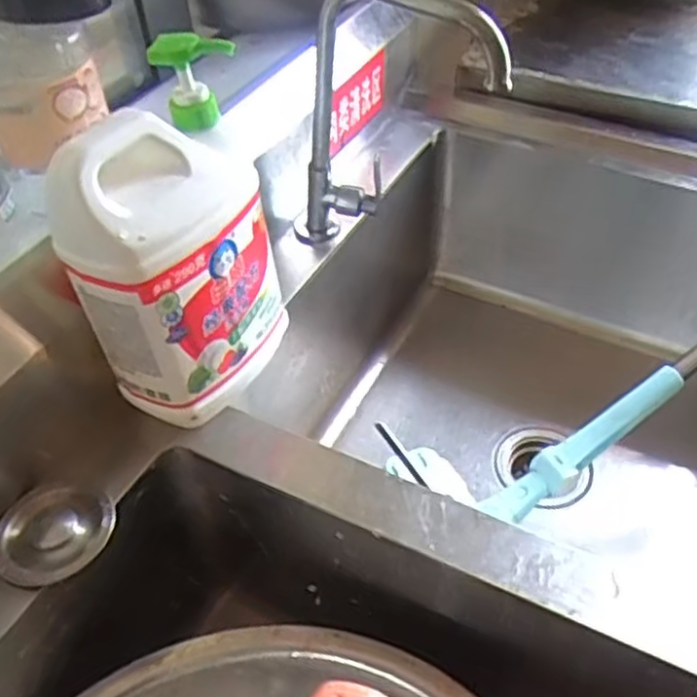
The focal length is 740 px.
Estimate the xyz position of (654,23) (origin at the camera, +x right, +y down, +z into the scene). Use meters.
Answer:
(0.409, -0.434, 0.962)

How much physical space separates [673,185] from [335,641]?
613mm

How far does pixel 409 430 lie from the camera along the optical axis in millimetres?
906

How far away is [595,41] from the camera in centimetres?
96.3

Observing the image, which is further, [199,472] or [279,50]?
[279,50]

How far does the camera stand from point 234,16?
0.77m

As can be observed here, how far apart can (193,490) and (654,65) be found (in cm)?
73.7

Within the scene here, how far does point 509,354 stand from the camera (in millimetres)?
1135

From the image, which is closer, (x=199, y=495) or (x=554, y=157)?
(x=199, y=495)

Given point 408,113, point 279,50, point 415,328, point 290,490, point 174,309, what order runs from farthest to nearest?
point 415,328 → point 408,113 → point 279,50 → point 290,490 → point 174,309

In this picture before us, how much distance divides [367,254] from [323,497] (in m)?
0.56

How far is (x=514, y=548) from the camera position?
1.705ft

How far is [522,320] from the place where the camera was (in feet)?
3.46

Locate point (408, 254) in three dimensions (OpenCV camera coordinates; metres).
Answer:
(0.085, -0.133, 1.039)

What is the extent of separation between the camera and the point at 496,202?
929 millimetres

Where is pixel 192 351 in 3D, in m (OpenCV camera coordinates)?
(-0.111, 0.002, 0.531)

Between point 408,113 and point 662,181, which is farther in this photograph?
point 408,113

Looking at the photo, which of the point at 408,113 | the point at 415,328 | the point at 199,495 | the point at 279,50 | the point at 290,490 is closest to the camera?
the point at 290,490

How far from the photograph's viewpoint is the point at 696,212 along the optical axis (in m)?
0.82

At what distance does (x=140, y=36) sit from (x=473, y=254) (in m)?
0.50

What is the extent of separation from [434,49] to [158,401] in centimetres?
57.2

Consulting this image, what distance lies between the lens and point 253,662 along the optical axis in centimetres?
58.3

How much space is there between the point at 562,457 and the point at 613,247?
31.3 cm
